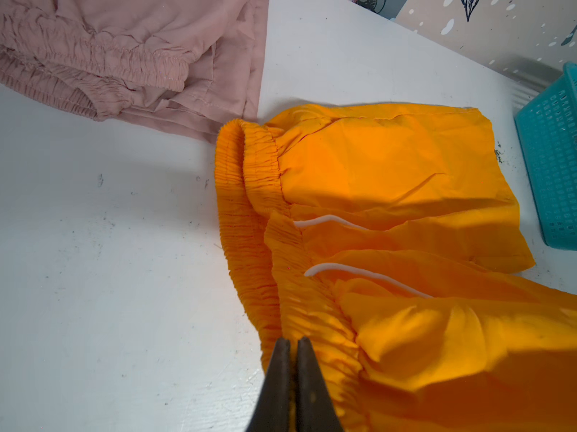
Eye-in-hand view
When you look at this picture and think about how far things are from the camera, which would you say is nearer, the surface at (47, 354) or the surface at (472, 117)?

the surface at (47, 354)

At what distance from the camera does the surface at (22, 47) appear?

0.206 m

Depth estimate for the surface at (519, 249), please.

0.411 m

Is it the surface at (366, 95) or the surface at (170, 125) that's farther from the camera?

the surface at (366, 95)

Work out how far the surface at (408, 136) is from the camera's viewpoint.

0.376 m

